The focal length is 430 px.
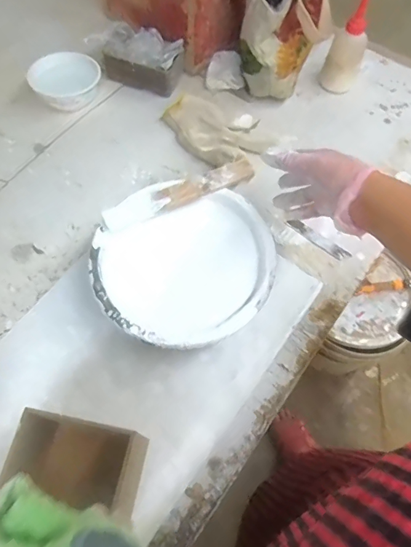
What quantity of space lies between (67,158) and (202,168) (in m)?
0.216

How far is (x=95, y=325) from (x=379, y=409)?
0.939 m

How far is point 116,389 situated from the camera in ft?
1.716

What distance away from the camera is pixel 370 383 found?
1203 mm

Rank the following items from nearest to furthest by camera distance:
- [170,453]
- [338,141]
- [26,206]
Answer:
[170,453]
[26,206]
[338,141]

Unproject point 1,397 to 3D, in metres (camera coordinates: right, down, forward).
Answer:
(-0.252, 0.153, 0.526)

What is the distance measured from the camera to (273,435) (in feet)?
3.927

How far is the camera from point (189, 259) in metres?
0.528

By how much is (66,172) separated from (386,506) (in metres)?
0.622

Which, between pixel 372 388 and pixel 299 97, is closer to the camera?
pixel 299 97

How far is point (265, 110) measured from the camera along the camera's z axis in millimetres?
750

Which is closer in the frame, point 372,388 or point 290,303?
point 290,303

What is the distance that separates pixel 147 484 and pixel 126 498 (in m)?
0.027

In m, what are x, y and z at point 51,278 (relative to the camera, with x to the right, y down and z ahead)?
(-0.217, 0.007, 0.604)

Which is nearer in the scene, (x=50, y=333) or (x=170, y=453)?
(x=170, y=453)

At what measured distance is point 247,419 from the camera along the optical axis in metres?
0.520

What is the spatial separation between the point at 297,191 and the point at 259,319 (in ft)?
0.566

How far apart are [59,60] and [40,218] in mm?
267

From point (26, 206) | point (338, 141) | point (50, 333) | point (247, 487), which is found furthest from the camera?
point (247, 487)

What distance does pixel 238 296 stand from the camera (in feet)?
1.720

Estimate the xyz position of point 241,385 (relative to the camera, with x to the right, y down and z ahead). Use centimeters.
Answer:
(4.5, 14.0, 53.4)

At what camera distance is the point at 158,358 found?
1.769ft

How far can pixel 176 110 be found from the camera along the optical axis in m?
0.709
